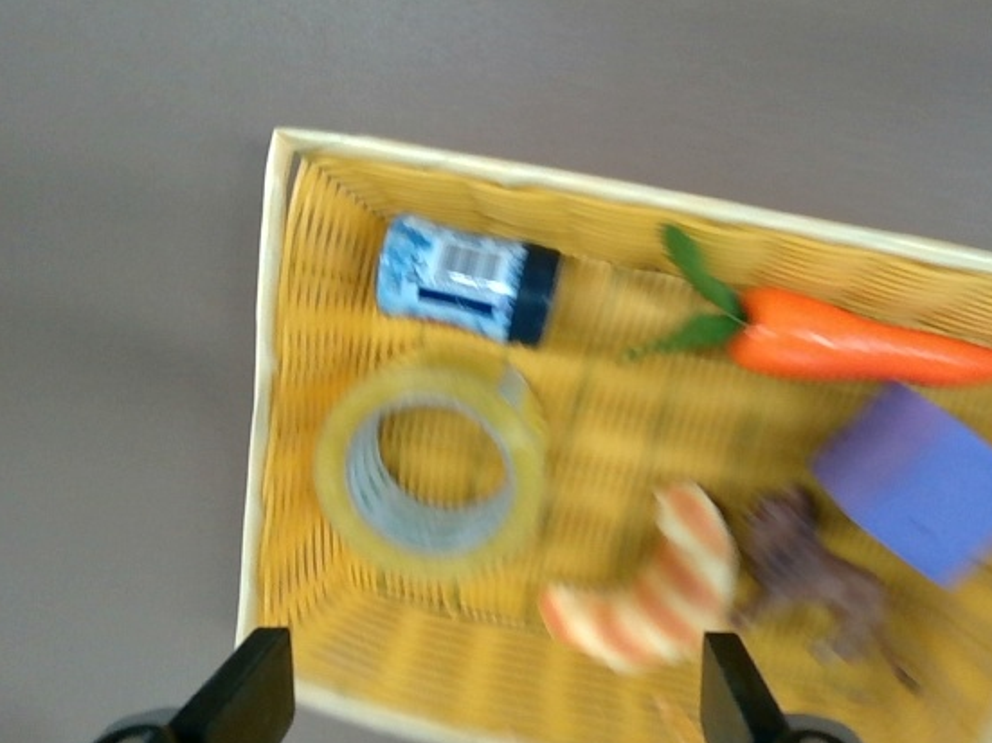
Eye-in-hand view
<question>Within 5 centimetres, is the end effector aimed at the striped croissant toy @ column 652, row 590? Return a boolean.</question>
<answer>False</answer>
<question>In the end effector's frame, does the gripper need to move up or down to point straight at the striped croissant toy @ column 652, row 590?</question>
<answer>down</answer>
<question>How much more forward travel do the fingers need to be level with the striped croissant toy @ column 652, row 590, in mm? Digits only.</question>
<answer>191</answer>
